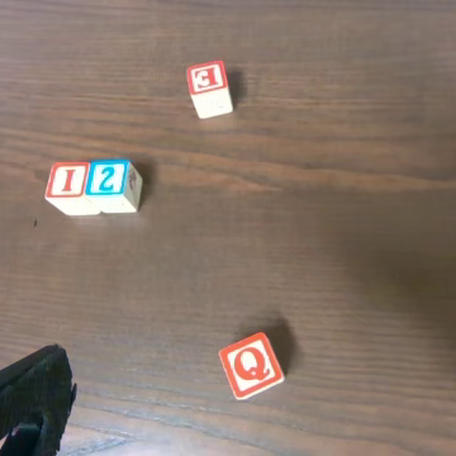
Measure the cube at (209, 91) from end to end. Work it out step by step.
Physical size ≈ 4.1 cm
Edges: (204, 63), (214, 115)
Size in the image = √((214 - 204)² + (115 - 63)²) = 53 px
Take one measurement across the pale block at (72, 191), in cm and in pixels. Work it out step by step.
Physical size ≈ 3.9 cm
Edges: (72, 162), (72, 214)
Size in the image = 214 - 162 = 52 px
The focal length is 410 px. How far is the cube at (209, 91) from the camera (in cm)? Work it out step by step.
Distance = focal length × physical size / size in the image = 410 × 4.1 / 53 = 31.7 cm
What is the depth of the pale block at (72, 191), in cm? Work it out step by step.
Distance = focal length × physical size / size in the image = 410 × 3.9 / 52 = 30.8 cm
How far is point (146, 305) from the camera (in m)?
0.291
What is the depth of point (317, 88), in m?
0.350
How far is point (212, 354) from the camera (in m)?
0.275
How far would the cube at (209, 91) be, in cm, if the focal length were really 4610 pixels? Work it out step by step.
Distance = focal length × physical size / size in the image = 4610 × 4.1 / 53 = 356.6 cm
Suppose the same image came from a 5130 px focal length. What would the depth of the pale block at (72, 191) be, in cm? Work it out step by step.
Distance = focal length × physical size / size in the image = 5130 × 3.9 / 52 = 384.8 cm
